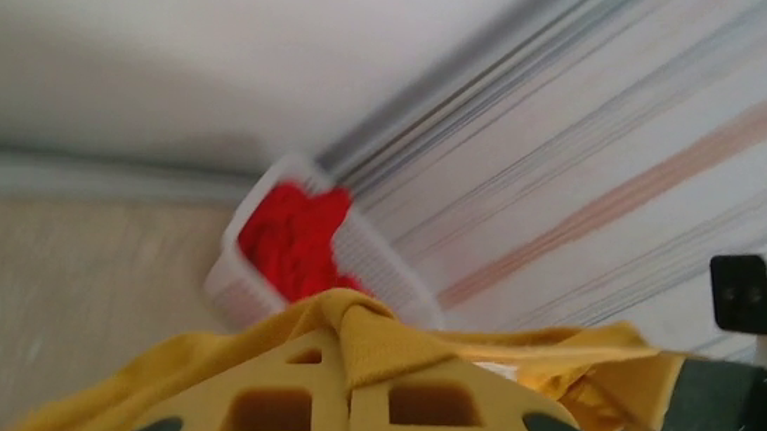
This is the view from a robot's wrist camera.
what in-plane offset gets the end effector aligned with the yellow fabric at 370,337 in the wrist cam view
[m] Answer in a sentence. To point right at the yellow fabric at 370,337, I need to shift 0.003 m right and 0.011 m up.
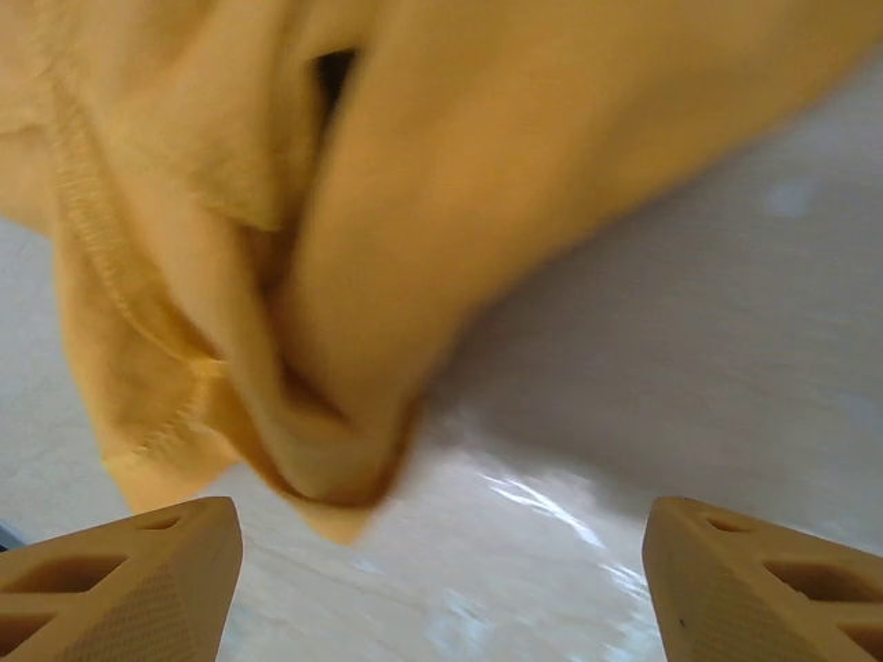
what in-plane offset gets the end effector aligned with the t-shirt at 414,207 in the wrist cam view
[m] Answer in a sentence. To point right at the t-shirt at 414,207, I need to shift 0.005 m left and 0.050 m up.
